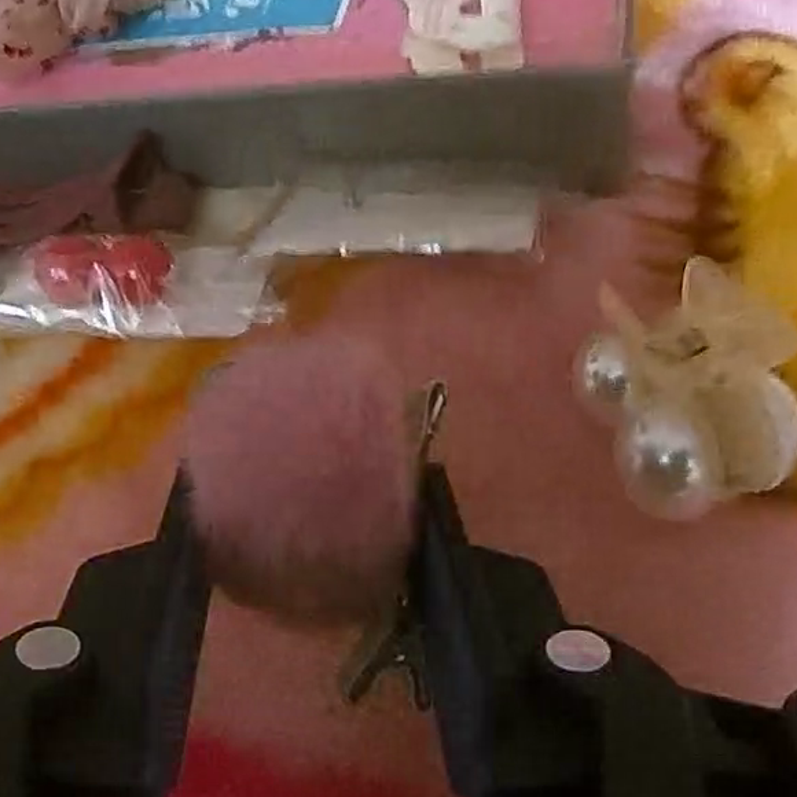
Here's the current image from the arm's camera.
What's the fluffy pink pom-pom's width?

1 in.

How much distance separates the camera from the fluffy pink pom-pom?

4 in.

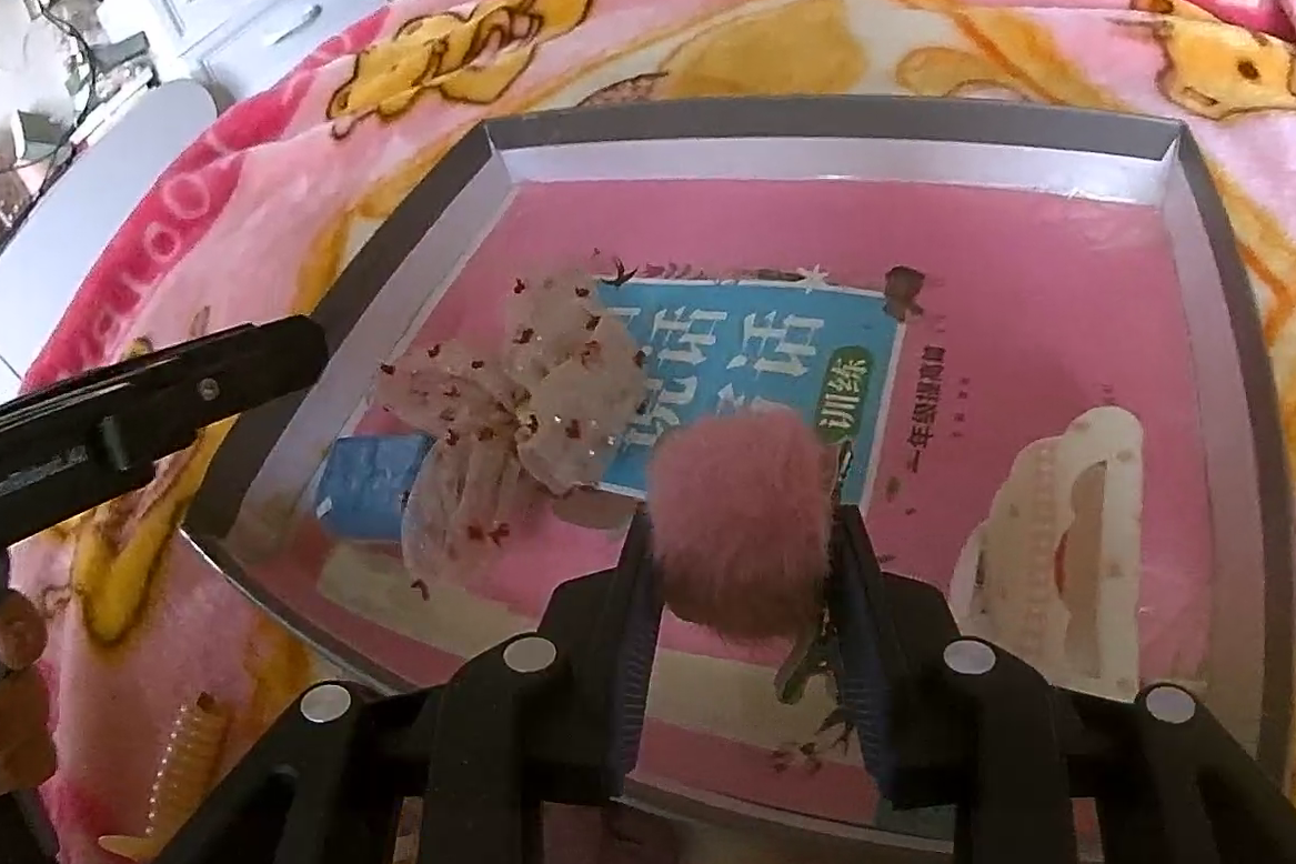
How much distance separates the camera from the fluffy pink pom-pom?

4 in.

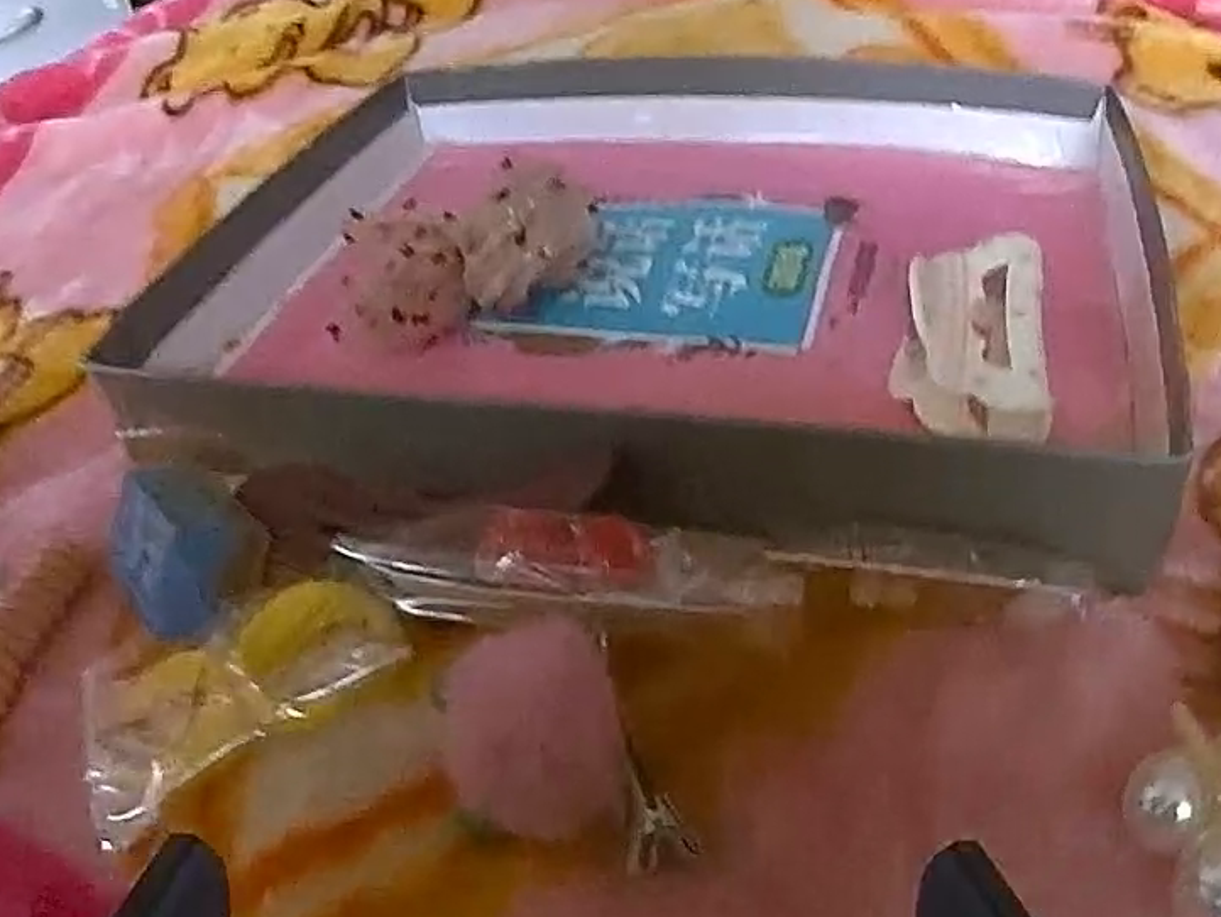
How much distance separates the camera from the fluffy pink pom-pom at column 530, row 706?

7 in.

